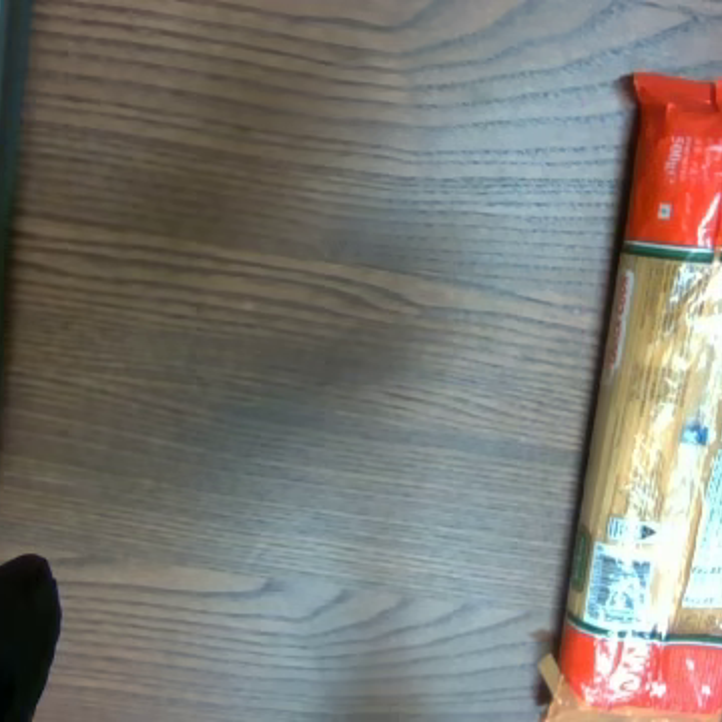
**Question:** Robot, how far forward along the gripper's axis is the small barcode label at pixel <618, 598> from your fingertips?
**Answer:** 15.1cm.

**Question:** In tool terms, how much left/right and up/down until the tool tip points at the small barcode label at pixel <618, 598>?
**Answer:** Right: 10.5cm; down: 15.8cm.

